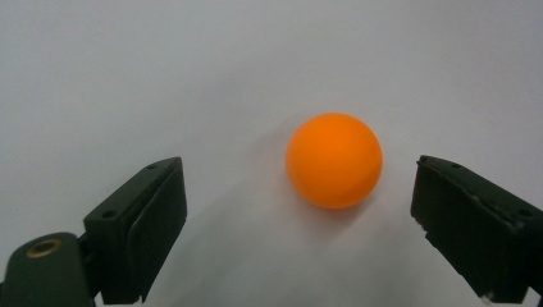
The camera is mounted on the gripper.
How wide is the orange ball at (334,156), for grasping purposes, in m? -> 0.037
